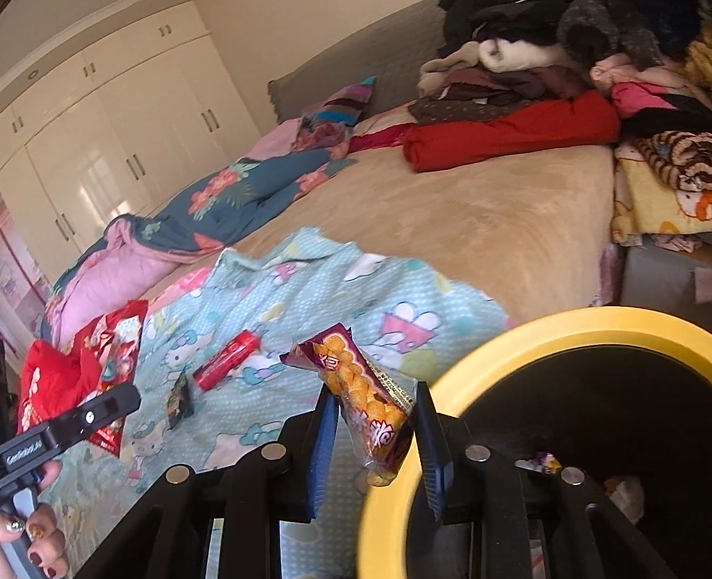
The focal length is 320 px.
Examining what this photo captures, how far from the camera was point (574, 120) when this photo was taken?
478 mm

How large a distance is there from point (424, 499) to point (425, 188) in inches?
22.04

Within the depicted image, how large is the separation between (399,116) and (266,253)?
0.91 meters

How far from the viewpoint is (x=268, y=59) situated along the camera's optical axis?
206.0cm

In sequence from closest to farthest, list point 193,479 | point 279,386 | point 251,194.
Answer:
1. point 193,479
2. point 279,386
3. point 251,194

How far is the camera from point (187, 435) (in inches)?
11.83

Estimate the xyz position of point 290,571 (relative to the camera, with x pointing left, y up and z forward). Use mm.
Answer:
(54, -208, 166)

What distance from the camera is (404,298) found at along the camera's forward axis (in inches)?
11.78

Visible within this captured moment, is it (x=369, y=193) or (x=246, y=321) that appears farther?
(x=369, y=193)

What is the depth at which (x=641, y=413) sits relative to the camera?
163 millimetres

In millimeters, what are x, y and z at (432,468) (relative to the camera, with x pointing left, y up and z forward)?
(-20, -47, 73)

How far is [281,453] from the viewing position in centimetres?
7.7

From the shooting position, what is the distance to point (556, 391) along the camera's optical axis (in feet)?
0.65

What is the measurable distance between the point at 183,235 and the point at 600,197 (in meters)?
1.15

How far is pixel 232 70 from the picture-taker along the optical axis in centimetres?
240.2

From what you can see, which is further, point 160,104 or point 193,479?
point 160,104

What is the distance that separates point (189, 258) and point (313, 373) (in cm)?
86.6

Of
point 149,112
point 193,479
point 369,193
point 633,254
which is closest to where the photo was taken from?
point 193,479

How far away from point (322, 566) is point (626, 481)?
0.934 ft

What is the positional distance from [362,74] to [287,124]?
1.589 feet

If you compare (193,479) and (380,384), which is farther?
(380,384)

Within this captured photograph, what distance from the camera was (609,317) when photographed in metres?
0.17

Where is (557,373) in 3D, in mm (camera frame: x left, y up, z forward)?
(-145, -59, 193)
